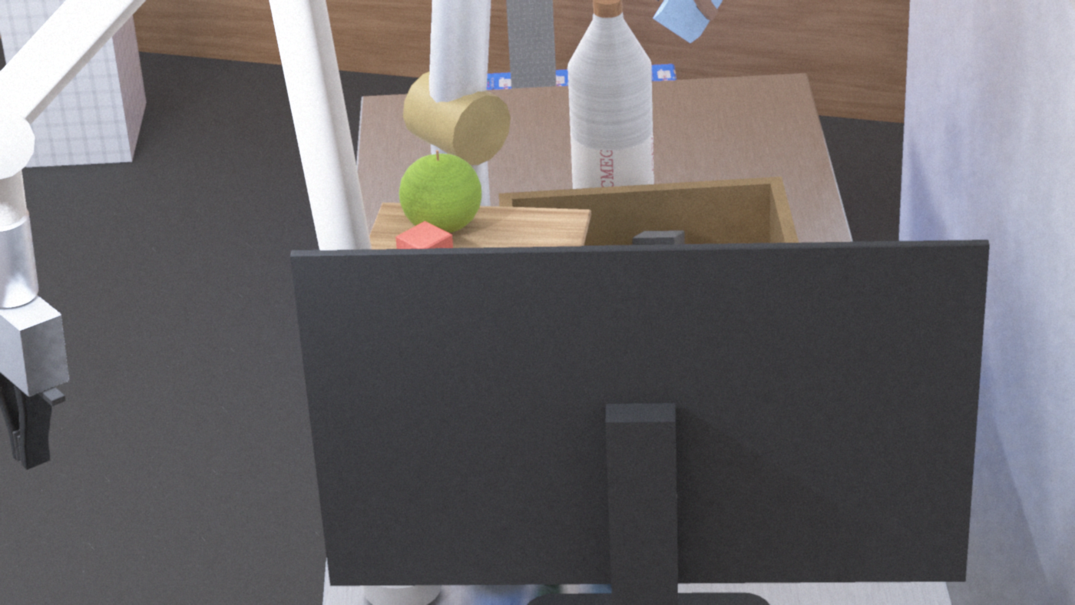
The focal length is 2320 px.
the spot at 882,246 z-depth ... 176 cm
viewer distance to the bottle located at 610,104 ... 242 cm
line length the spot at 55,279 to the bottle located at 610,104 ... 212 cm
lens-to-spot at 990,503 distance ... 252 cm
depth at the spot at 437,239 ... 207 cm
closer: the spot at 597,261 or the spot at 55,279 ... the spot at 597,261
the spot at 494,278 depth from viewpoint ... 179 cm
